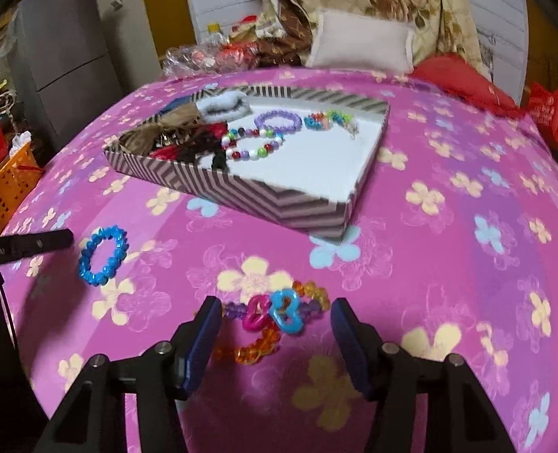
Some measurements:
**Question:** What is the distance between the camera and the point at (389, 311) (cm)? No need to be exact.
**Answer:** About 12 centimeters.

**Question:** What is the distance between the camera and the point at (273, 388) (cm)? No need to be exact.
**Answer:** About 10 centimeters.

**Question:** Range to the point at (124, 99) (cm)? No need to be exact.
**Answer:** It's about 63 centimeters away.

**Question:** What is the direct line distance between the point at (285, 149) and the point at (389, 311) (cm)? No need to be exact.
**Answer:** I'd say 19 centimeters.

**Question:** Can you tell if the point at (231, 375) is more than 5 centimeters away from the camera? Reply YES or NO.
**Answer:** YES.

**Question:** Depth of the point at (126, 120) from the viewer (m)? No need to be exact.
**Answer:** 0.49 meters, roughly.

